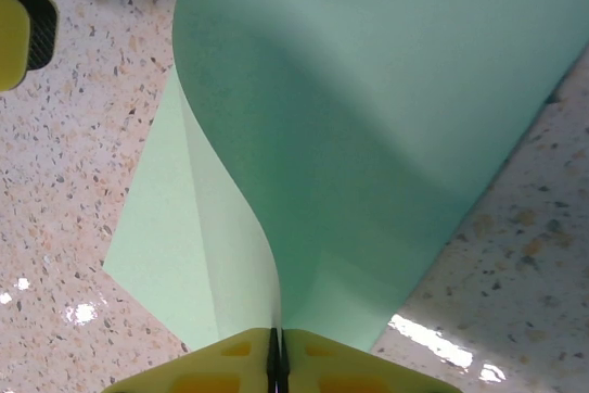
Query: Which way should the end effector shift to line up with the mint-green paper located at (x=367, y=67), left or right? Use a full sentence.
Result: Relative to my fingers, the mint-green paper located at (x=367, y=67) is on my right.
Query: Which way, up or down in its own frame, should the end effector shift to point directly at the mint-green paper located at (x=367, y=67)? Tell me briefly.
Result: Go up.
